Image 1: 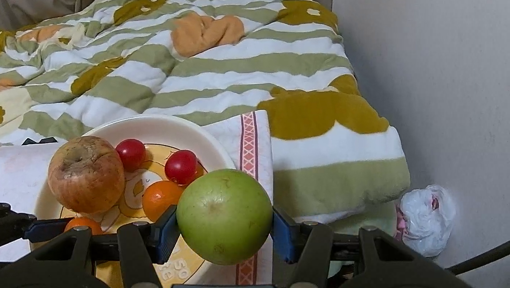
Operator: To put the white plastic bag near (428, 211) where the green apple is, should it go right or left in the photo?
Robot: Left.
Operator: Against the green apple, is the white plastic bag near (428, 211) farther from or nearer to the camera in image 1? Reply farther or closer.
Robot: Farther.
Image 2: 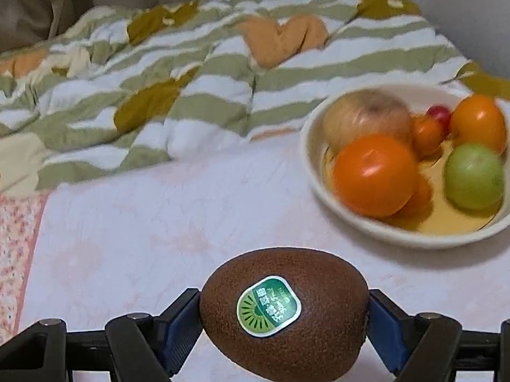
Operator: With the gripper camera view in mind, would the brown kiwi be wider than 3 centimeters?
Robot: Yes.
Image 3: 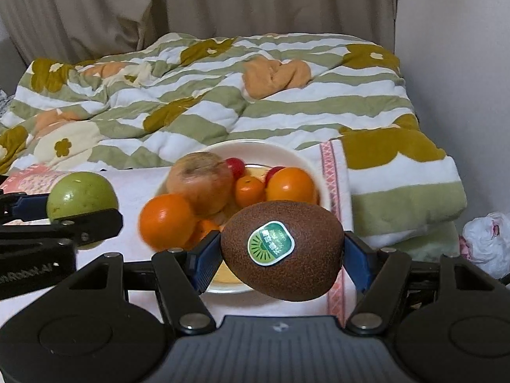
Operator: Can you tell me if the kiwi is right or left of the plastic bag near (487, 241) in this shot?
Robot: Left.
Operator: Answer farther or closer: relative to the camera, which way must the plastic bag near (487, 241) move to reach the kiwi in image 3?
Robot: Closer.
